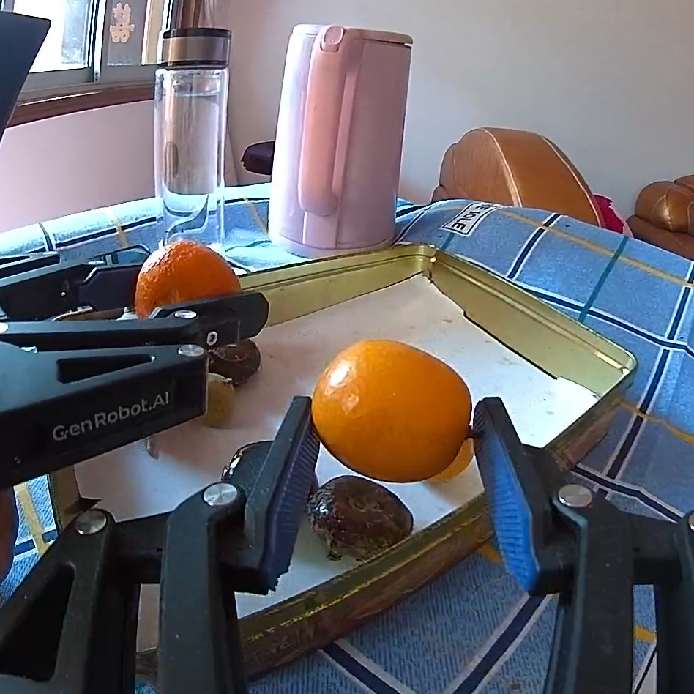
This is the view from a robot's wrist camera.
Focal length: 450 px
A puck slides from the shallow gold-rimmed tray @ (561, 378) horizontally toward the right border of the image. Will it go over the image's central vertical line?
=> No.
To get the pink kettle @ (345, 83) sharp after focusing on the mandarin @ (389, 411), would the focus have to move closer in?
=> No.
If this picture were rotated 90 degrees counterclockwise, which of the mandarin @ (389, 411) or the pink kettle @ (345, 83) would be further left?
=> The pink kettle.
